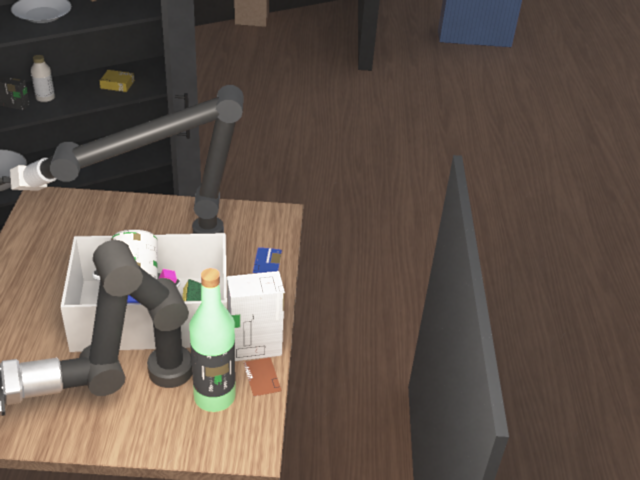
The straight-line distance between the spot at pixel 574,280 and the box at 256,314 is 1.62 meters.
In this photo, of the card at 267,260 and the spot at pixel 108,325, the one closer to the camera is the spot at pixel 108,325.
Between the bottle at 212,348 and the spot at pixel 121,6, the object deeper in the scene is the spot at pixel 121,6.
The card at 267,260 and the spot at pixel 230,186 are 1.33 meters apart.
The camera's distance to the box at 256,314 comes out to 1.52 meters.
